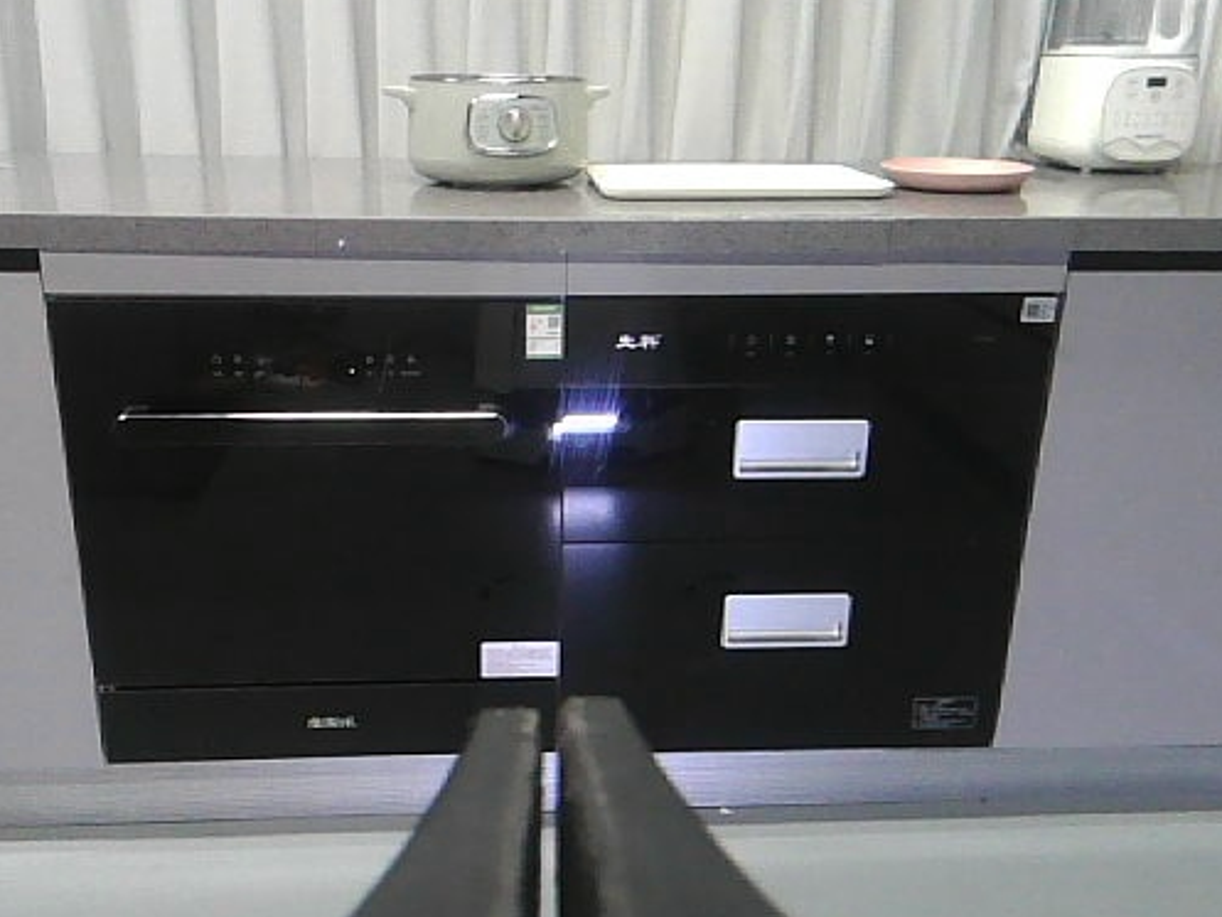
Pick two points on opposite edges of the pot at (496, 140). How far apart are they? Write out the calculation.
Actual size ≈ 13.4 cm
Edge pixels: (496, 74), (496, 185)
Size in the image = 185 − 74 = 111 px
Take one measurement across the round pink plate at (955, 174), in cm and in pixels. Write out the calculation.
Actual size ≈ 18.2 cm
Edge pixels: (886, 174), (1031, 174)
Size in the image = 1031 − 886 = 145 px
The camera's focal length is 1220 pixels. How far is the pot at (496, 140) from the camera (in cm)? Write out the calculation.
Depth = focal length × actual size / size in the image = 1220 × 13.4 / 111 = 147.3 cm
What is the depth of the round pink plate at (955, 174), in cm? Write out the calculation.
Depth = focal length × actual size / size in the image = 1220 × 18.2 / 145 = 153.1 cm
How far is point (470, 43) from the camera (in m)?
1.888
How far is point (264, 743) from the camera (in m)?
1.600
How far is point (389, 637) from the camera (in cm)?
155.3
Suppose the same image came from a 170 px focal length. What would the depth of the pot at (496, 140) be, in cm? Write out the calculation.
Depth = focal length × actual size / size in the image = 170 × 13.4 / 111 = 20.5 cm
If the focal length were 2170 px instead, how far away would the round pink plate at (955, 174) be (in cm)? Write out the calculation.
Depth = focal length × actual size / size in the image = 2170 × 18.2 / 145 = 272.4 cm
